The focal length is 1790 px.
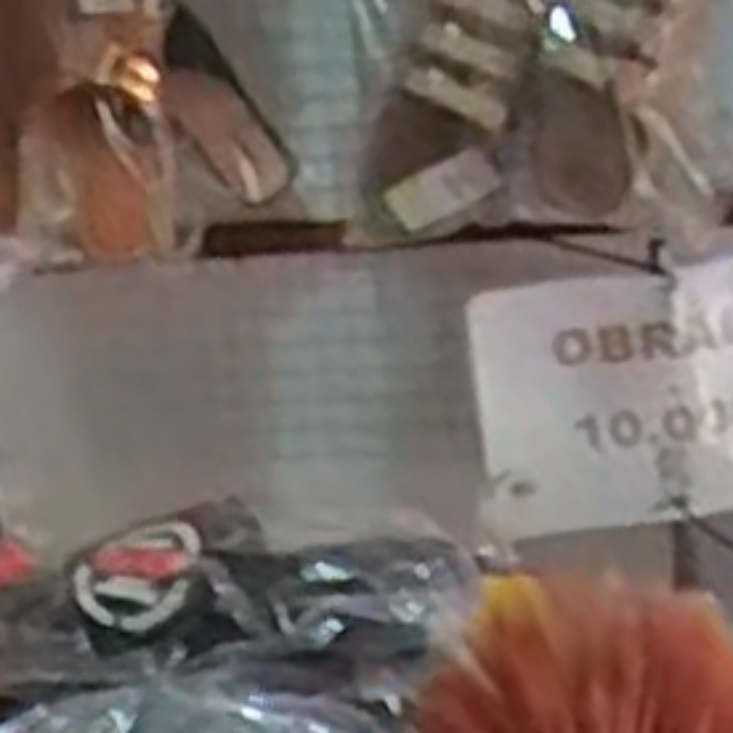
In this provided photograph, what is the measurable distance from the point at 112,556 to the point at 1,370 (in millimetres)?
851

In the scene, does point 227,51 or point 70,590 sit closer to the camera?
point 70,590

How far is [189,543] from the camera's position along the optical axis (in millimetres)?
845

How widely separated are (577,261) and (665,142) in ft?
0.719

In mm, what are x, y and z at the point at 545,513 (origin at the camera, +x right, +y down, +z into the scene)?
(151, 124, 1551)

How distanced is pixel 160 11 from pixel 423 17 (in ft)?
0.648

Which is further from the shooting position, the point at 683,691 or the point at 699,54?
the point at 699,54

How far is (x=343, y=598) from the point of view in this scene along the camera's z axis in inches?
32.29

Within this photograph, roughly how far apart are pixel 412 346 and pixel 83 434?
319mm

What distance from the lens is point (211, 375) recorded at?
1623 millimetres

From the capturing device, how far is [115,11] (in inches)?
51.33

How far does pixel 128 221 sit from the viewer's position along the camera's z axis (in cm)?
136.0

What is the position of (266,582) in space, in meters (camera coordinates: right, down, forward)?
(-0.046, 0.098, 0.825)

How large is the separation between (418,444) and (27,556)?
734 mm

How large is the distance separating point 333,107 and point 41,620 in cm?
78.9

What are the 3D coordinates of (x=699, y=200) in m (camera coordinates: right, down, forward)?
(0.247, -0.124, 1.344)

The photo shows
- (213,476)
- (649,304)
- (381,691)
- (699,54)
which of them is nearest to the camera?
(381,691)

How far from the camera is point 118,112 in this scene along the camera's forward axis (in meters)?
1.320

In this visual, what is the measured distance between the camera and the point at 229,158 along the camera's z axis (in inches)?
61.30

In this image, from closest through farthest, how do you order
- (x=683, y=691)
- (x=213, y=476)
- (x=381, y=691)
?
(x=683, y=691)
(x=381, y=691)
(x=213, y=476)

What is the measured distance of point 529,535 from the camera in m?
1.552

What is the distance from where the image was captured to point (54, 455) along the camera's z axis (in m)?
1.686

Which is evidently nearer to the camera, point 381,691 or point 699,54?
point 381,691
